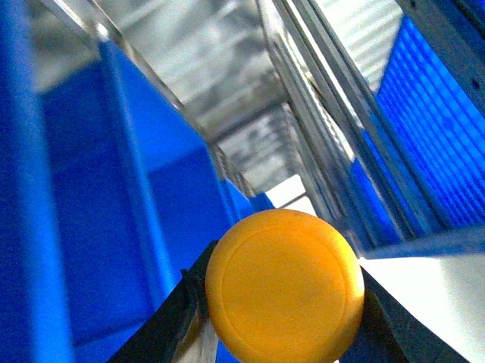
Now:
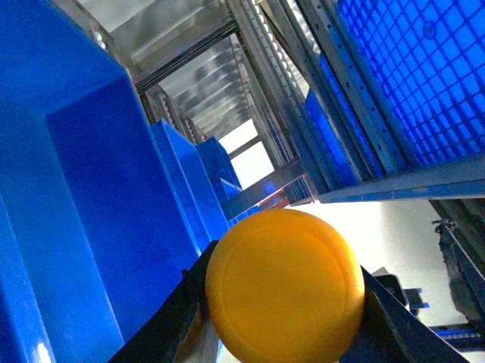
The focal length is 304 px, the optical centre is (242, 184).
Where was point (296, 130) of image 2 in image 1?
[343, 190]
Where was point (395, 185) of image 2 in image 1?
[430, 246]
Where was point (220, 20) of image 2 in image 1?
[275, 93]
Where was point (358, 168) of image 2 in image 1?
[400, 228]
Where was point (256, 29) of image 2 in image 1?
[307, 102]
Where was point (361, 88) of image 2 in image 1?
[399, 162]
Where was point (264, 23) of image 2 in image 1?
[314, 97]
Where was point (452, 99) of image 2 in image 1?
[473, 177]
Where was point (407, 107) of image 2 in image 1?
[439, 179]
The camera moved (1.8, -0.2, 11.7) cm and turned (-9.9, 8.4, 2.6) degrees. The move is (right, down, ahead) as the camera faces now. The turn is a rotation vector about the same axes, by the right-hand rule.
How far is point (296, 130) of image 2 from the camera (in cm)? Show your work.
Same point in image 1: (343, 190)
Lens distortion: small
With the camera's turn undone = (343, 190) rotated by (9.9, -8.4, -2.6) degrees = (295, 134)
Parallax in y = 134 - 130 = 4 px, too small to triangulate
Depth by eye ≈ 111.2 cm
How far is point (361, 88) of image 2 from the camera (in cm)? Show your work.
Same point in image 1: (399, 162)
Lens distortion: small
With the camera's turn undone = (399, 162) rotated by (9.9, -8.4, -2.6) degrees = (347, 105)
Parallax in y = 105 - 88 = 17 px
Pixels from centre = 105 - 184 = -79 px
Depth = (focal length * move down - pixels from centre * move ahead) / parallax = (304 * (-0.2) - (-79) * 11.7) / 17 = (-60.8 - (-924.3)) / 17 = 863.5 / 17 = 50.8 cm
